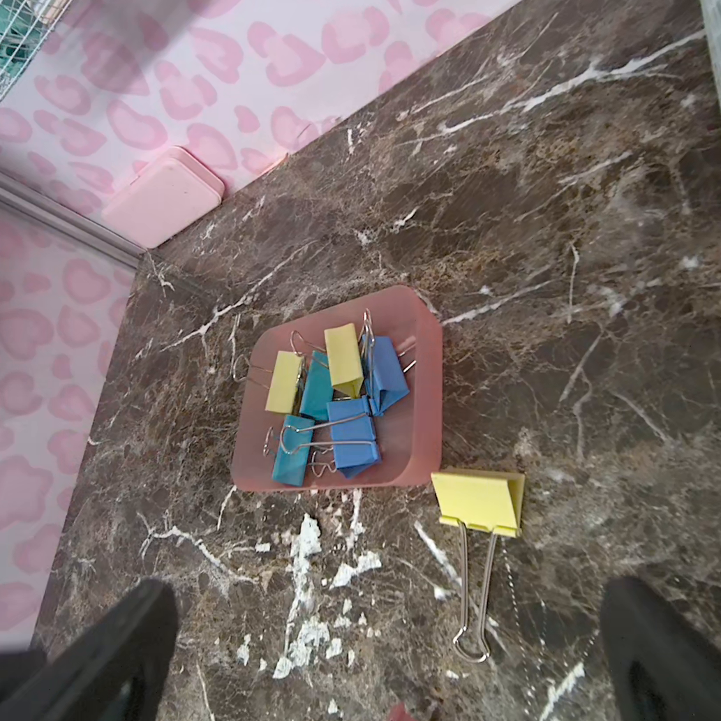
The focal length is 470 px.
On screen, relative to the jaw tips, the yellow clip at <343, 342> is higher.
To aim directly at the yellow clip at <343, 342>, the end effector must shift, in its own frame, down.
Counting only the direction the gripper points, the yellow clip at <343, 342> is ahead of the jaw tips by 0.270 metres.
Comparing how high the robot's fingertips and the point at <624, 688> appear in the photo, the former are higher.
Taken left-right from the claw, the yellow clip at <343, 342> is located 0.033 metres left.
